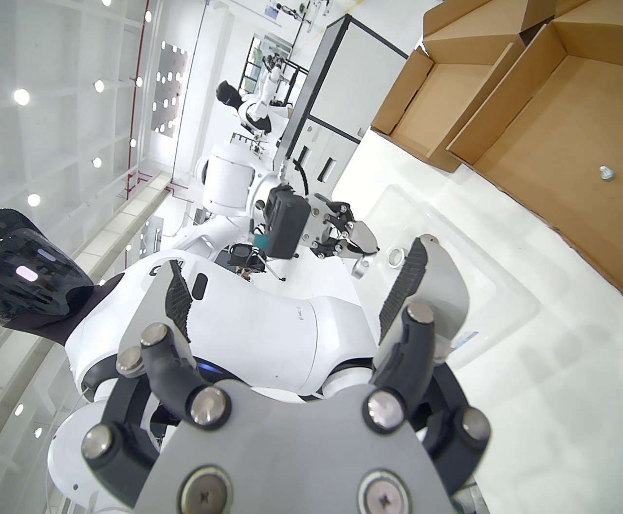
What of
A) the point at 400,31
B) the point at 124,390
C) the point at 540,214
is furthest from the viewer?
the point at 400,31

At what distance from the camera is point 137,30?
437.2cm

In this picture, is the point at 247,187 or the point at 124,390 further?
the point at 247,187

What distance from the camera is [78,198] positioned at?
4490 millimetres

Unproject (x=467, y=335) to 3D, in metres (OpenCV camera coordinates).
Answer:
(0.252, 0.127, 0.334)

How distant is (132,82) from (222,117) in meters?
1.913

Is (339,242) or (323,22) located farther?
(323,22)

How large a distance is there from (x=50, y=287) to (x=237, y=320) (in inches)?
13.19

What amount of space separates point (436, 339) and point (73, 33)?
229.30 inches

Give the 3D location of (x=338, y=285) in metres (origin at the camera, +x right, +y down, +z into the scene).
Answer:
(0.377, 0.350, 2.254)

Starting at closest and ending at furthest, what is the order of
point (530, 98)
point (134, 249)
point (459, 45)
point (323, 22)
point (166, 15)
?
point (530, 98) < point (459, 45) < point (323, 22) < point (166, 15) < point (134, 249)

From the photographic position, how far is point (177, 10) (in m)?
4.241

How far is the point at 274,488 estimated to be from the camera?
0.044 m

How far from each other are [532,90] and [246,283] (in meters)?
0.633

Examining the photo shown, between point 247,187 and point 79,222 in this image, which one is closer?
point 247,187

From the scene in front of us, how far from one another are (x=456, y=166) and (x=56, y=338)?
81.5 cm

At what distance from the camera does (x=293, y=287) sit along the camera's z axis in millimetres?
3473

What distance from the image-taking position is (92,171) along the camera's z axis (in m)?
4.649

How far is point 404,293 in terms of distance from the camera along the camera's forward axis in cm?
8.5

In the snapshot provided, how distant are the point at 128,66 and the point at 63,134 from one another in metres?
2.022

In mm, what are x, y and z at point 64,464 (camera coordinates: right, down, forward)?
(-270, 249, 240)

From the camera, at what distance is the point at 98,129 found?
441.9cm

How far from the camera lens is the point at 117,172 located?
17.505ft
